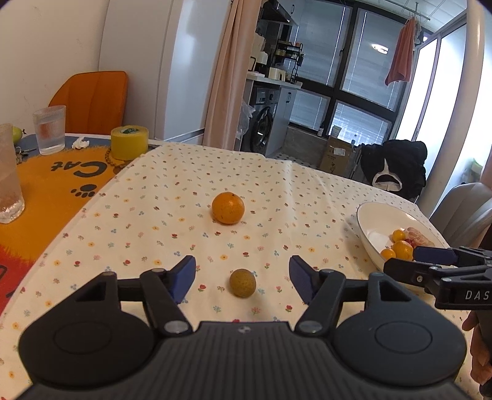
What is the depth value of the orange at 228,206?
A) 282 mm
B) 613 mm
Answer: A)
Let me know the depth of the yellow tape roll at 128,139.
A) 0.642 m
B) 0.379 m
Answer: B)
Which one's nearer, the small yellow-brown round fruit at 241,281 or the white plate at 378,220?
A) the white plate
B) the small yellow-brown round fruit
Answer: B)
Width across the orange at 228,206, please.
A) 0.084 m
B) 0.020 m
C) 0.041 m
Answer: C)
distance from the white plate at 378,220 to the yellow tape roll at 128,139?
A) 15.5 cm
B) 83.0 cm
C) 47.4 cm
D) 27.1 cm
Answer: C)
